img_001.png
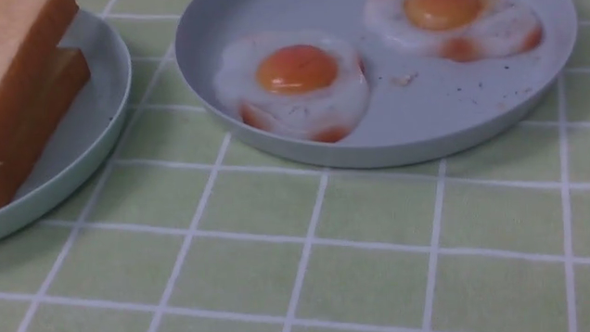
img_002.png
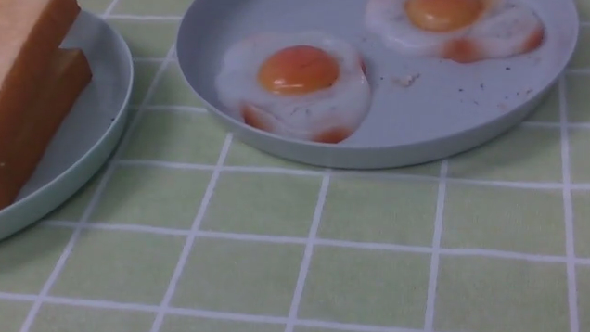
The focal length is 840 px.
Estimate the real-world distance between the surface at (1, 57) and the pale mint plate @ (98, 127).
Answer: ~5.2 centimetres
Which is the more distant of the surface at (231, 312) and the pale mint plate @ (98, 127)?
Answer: The pale mint plate @ (98, 127) is further away.
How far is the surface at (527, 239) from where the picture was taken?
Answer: It's roughly 31.3 centimetres from the lens.
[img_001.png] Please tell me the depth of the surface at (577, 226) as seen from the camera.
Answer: 31.5 centimetres or so.
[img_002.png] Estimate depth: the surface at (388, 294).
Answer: I'd say 30.0 centimetres.
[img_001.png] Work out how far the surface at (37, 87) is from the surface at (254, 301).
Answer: 14.5 centimetres or so.
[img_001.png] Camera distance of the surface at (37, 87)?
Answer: About 37.0 centimetres from the camera.
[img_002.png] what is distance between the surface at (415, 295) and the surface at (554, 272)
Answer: It's about 5.1 centimetres.
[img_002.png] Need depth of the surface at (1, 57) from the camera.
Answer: The surface at (1, 57) sits about 35.8 centimetres away.
